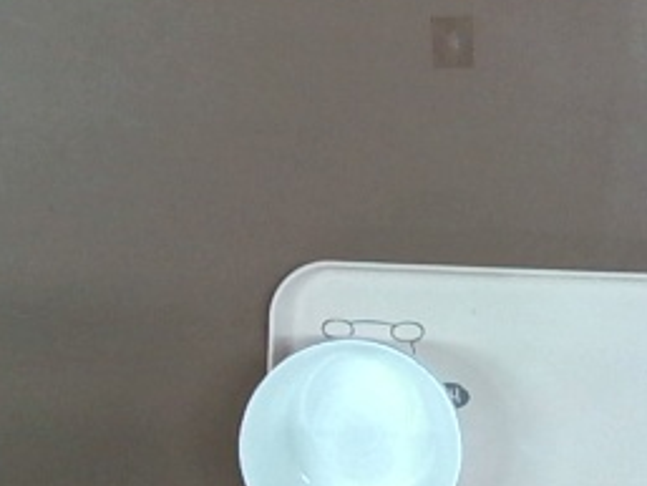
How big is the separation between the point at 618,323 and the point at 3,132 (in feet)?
1.23

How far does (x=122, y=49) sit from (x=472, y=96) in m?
0.20

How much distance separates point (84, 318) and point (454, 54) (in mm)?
267

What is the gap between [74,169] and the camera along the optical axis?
1.945ft

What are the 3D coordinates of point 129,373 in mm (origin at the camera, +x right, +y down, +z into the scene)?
(-112, 78, 598)

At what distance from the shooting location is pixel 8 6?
1.938ft

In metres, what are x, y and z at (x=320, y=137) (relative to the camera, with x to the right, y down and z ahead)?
(0.000, -0.061, 0.573)

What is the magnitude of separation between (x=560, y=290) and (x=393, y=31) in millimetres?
179

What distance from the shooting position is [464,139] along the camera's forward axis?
22.15 inches

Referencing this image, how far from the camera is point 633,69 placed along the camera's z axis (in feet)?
1.80

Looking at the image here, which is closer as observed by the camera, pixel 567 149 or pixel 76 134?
pixel 567 149

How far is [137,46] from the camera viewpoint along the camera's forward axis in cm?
58.3

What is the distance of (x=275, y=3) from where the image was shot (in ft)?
1.87

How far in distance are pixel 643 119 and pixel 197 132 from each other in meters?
0.26

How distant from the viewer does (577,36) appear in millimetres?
550

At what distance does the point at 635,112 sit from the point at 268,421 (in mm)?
274

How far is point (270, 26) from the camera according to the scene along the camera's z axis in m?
0.57

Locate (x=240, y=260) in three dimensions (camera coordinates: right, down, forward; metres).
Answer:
(-0.047, 0.010, 0.584)

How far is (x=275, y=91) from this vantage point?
0.57m

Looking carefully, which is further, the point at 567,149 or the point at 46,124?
the point at 46,124
